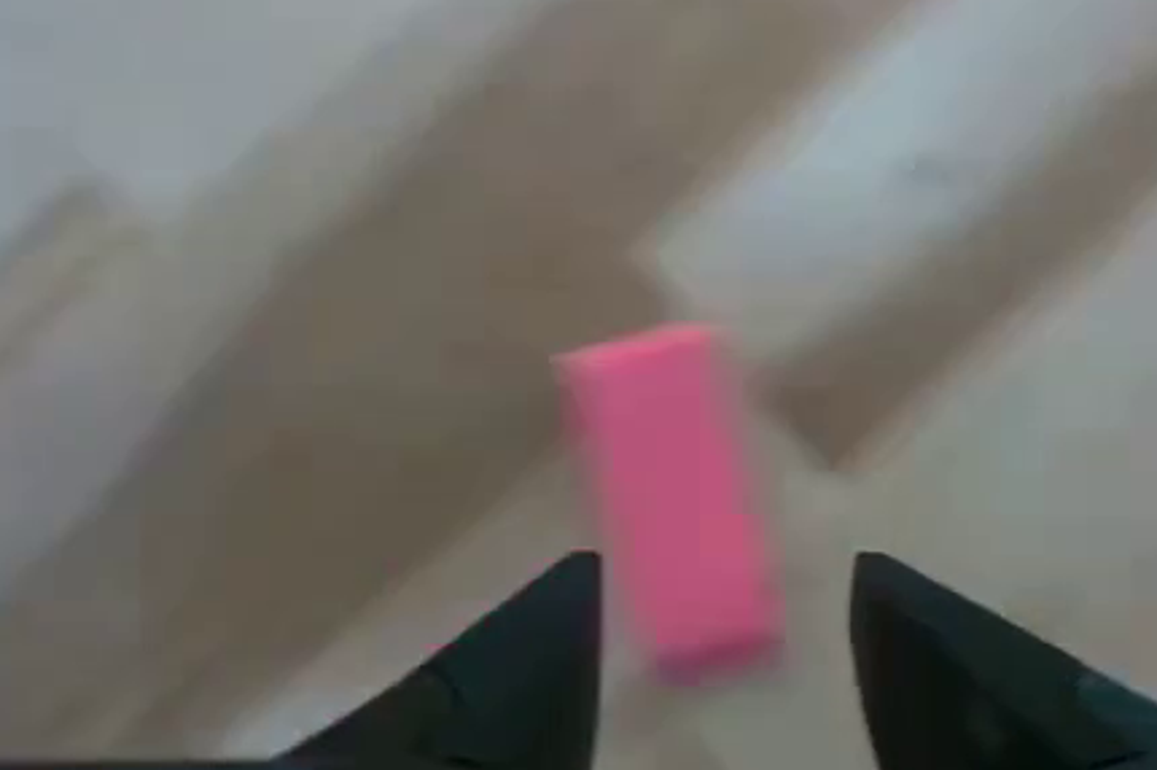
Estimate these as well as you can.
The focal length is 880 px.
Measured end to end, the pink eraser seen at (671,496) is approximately 52 millimeters.
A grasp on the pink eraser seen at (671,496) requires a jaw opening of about 23 millimeters.
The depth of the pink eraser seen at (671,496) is 122 millimeters.
